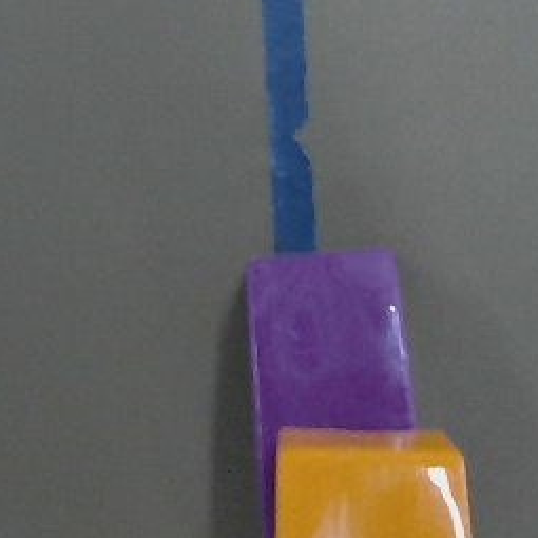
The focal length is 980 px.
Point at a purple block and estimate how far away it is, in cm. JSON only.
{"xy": [325, 313], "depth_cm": 20.3}
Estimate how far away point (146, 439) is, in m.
0.218
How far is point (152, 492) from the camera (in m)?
0.217
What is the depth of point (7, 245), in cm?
22.4
